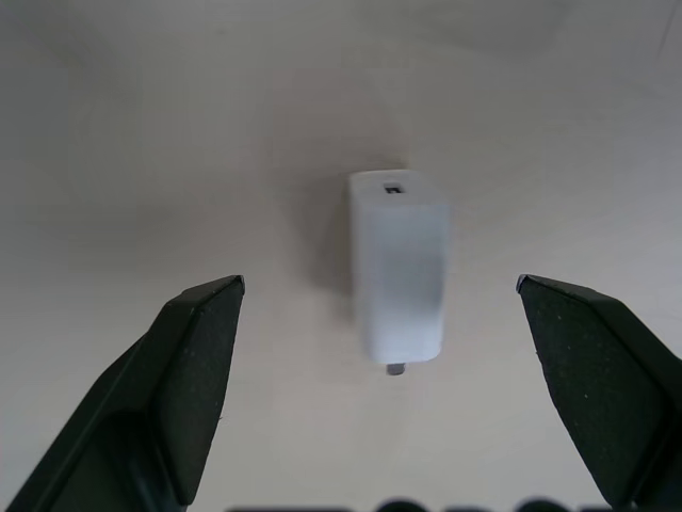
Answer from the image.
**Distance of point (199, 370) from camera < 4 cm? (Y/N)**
N

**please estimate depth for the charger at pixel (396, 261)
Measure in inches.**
4.2 in

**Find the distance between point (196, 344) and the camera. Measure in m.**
0.072 m

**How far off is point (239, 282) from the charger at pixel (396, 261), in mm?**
39 mm

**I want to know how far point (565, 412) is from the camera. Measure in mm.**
85 mm

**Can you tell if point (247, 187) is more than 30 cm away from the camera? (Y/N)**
N

